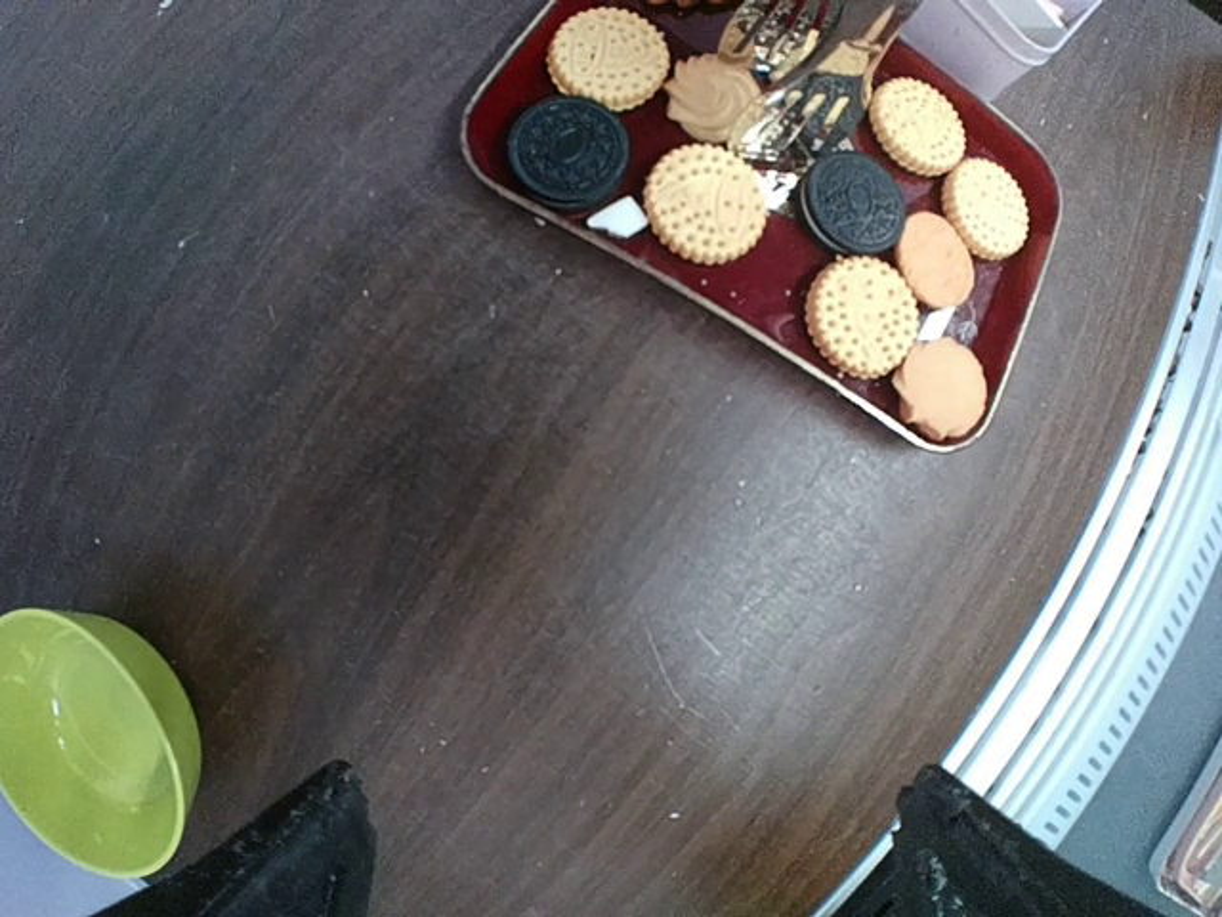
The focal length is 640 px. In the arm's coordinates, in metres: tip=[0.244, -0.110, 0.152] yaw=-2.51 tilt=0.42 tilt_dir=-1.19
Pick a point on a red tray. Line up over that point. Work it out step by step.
Red tray: at (757, 291)
Spot straight below the gripper: (592, 613)
Error right in the picture ~ 0.063 m
Error up in the picture ~ 0.123 m
Picture right, in the arm's axes = (cos(yaw), sin(yaw)) = (cos(-2.51), sin(-2.51)) = (-0.807, -0.590)
Picture up, in the arm's axes = (-sin(yaw), cos(yaw)) = (0.590, -0.807)
Move = error right * picture right + error up * picture up = 0.063 * (-0.807, -0.590) + 0.123 * (0.590, -0.807) = (0.022, -0.136) m
Target = tip + move = (0.244, -0.110) + (0.022, -0.136) = (0.266, -0.246) m
Length of the move = sqrt(0.022**2 + (-0.136)**2) = 0.138 m
Already lined up (within 0.02 m)? 0.138 >= 0.02, so no
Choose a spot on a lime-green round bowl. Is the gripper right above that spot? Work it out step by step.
Lime-green round bowl: at (100, 734)
Spot straight below the gripper: (592, 613)
Error right in the picture ~ -0.220 m
Error up in the picture ~ -0.061 m
Picture right, in the arm's axes = (cos(yaw), sin(yaw)) = (cos(-2.51), sin(-2.51)) = (-0.807, -0.590)
Picture up, in the arm's axes = (-sin(yaw), cos(yaw)) = (0.590, -0.807)
Move = error right * picture right + error up * picture up = -0.220 * (-0.807, -0.590) + (-0.061) * (0.590, -0.807) = (0.142, 0.179) m
Target = tip + move = (0.244, -0.110) + (0.142, 0.179) = (0.386, 0.069) m
Length of the move = sqrt(0.142**2 + 0.179**2) = 0.228 m
Lined up (within 0.02 m)? 0.228 >= 0.02, so no
